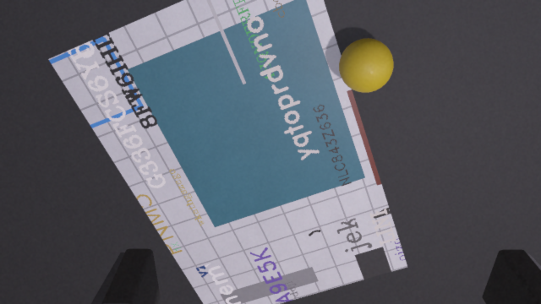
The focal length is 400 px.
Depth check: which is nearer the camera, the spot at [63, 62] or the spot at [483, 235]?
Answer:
The spot at [63, 62] is the nearer one.
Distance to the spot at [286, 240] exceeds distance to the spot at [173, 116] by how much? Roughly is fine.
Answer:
Depth difference is 6 centimeters.
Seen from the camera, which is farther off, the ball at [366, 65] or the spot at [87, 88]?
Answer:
The spot at [87, 88] lies farther out.
